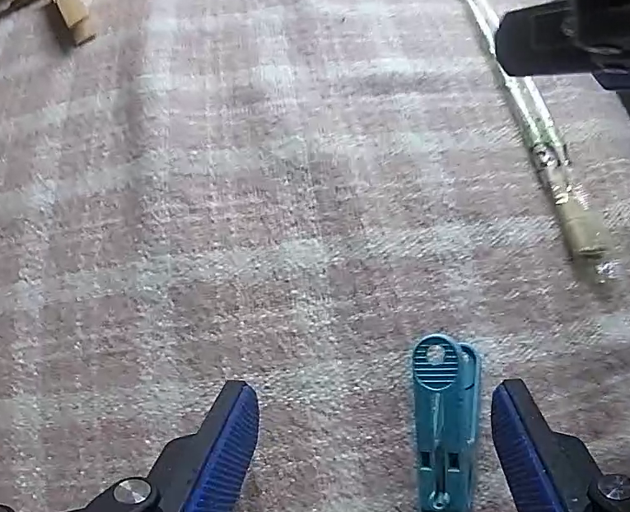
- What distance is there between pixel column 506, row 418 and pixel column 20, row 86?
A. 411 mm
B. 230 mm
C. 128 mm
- B.
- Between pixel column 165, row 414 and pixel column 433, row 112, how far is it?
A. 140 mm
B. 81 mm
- A.
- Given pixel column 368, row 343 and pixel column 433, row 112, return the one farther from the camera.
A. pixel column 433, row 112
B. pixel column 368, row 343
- A.
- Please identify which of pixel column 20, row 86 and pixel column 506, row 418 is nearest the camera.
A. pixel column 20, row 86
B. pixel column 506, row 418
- B.
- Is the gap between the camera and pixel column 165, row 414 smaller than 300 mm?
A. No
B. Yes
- B.
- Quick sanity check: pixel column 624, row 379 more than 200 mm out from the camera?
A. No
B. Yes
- A.
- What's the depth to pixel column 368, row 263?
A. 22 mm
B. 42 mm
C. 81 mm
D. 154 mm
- D.
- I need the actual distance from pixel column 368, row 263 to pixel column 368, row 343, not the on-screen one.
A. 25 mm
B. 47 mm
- A.
